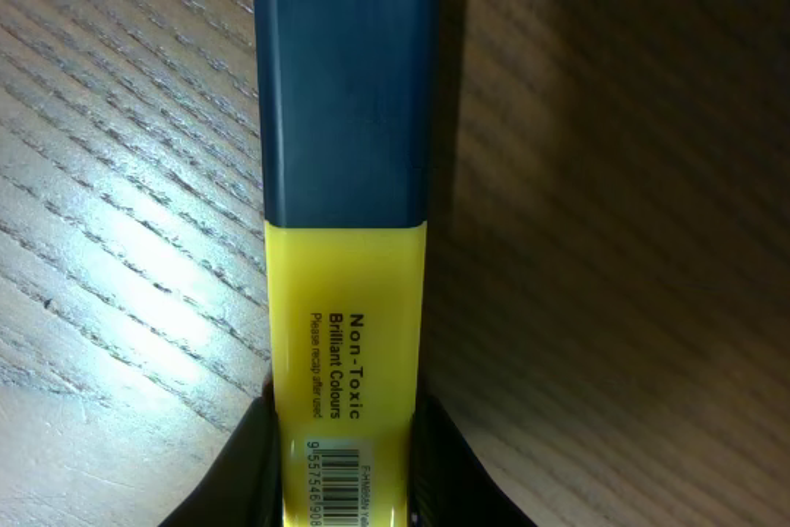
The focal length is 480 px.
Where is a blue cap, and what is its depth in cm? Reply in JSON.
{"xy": [343, 49], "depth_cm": 5.9}
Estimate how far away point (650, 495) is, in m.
0.104
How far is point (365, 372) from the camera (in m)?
0.073
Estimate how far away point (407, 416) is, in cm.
7.6
